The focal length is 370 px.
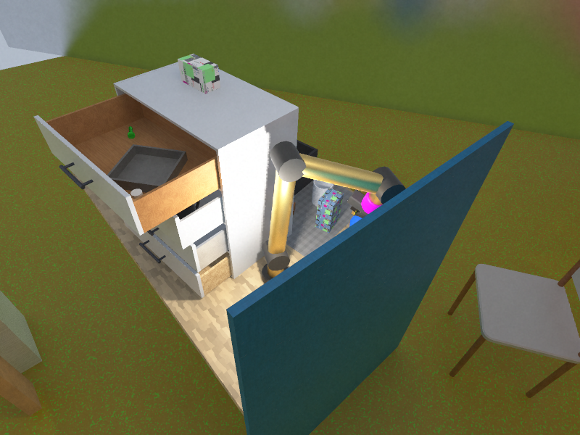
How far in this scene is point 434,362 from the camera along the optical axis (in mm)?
2003

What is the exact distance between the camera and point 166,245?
128.4 centimetres

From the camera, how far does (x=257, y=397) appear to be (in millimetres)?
914

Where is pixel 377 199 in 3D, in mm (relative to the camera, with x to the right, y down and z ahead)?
(257, -54, 1085)

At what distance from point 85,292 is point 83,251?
1.150ft

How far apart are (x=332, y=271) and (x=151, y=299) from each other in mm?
1759

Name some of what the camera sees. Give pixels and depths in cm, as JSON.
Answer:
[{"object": "tray", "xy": [147, 167], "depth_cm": 110.9}, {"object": "box", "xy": [199, 73], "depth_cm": 113.2}]

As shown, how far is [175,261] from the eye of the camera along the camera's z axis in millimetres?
1279

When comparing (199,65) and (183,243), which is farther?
(199,65)

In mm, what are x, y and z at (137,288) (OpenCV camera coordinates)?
(-941, 436, 2274)

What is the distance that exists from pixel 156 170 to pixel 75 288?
1.581 meters

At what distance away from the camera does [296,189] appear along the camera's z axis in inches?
66.34

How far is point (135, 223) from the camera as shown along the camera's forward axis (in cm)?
89.3

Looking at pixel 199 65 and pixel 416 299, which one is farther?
pixel 416 299

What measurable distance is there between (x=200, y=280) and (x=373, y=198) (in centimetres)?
61.8

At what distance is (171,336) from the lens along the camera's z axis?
206.1 cm

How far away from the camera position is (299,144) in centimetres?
171.5
